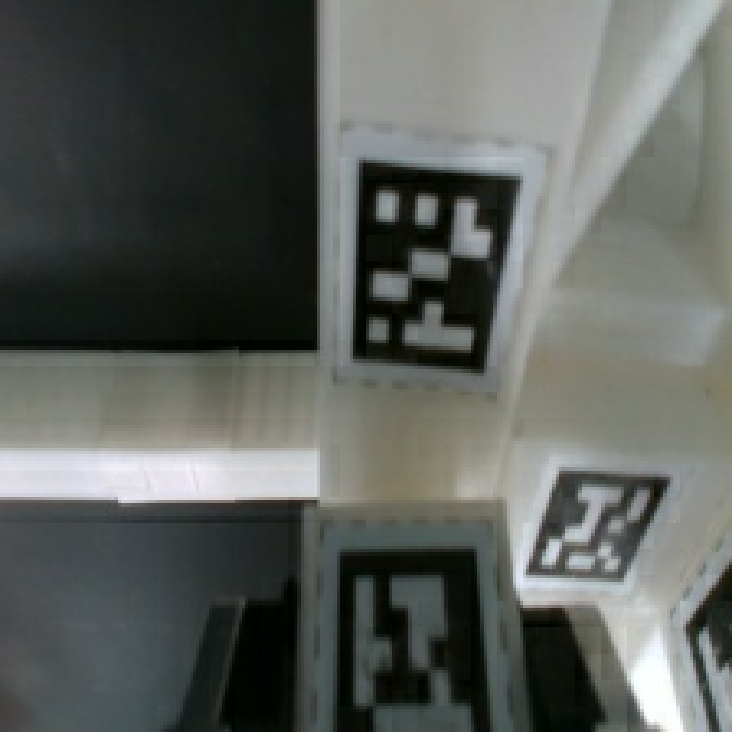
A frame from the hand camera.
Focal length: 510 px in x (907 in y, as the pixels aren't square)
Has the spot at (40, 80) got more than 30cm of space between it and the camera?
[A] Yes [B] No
[B] No
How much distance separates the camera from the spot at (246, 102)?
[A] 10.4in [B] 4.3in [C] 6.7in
[C] 6.7in
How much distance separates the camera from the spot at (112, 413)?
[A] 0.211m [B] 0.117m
[A] 0.211m
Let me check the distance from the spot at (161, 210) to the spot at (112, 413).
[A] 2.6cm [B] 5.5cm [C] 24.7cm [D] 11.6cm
[B] 5.5cm
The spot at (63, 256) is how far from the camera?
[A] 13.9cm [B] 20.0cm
[B] 20.0cm
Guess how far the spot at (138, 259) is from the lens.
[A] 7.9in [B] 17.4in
[A] 7.9in
